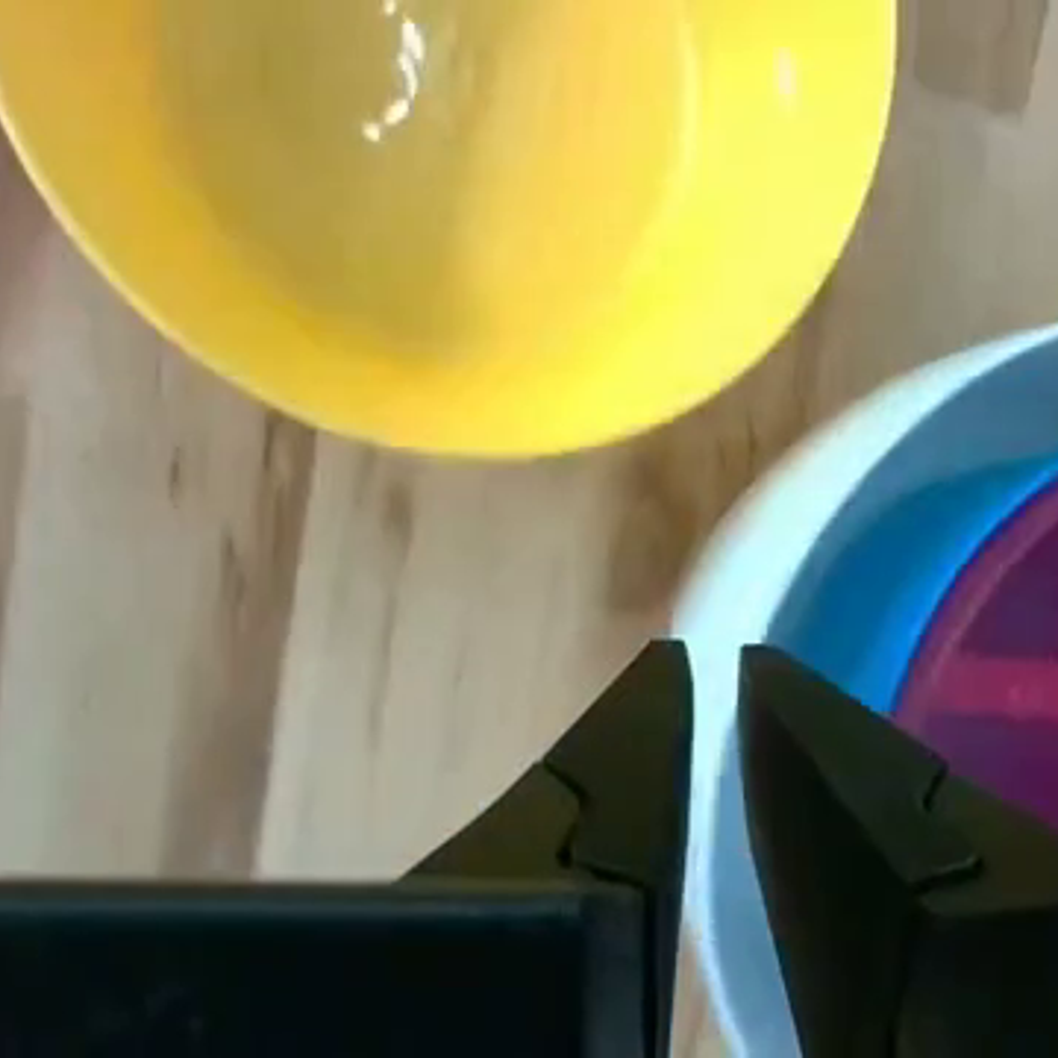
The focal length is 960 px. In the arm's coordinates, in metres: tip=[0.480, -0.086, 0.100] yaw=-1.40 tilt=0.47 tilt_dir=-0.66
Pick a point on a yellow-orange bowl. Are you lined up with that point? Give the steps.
Yellow-orange bowl: at (471, 216)
Going straight down, the gripper lands at: (534, 618)
Error right in the image ≈ -0.014 m
Error up in the image ≈ 0.076 m
Image right, in the arm's axes = (cos(yaw), sin(yaw)) = (cos(-1.40), sin(-1.40)) = (0.170, -0.985)
Image up, in the arm's axes = (-sin(yaw), cos(yaw)) = (0.985, 0.170)
Move = error right × image right + error up × image up = -0.014 × (0.170, -0.985) + 0.076 × (0.985, 0.170) = (0.072, 0.027) m
Goal = tip + move = (0.480, -0.086) + (0.072, 0.027) = (0.552, -0.059) m
Length of the move = √(0.072² + 0.027²) = 0.077 m
Lined up (within 0.02 m)? 0.077 ≥ 0.02, so no
